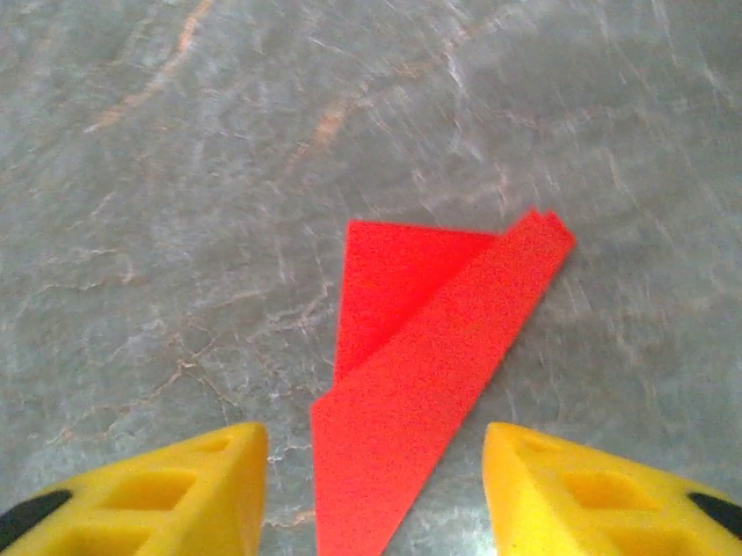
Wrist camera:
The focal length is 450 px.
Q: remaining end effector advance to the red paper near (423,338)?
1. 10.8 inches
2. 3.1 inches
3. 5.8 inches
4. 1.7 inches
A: 2
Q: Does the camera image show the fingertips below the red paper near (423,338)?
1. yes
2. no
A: 1
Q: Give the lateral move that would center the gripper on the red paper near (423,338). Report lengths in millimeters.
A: 18 millimeters right.
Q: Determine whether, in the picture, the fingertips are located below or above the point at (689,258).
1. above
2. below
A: 2
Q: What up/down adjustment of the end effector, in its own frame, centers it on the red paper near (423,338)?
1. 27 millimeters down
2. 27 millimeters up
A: 1
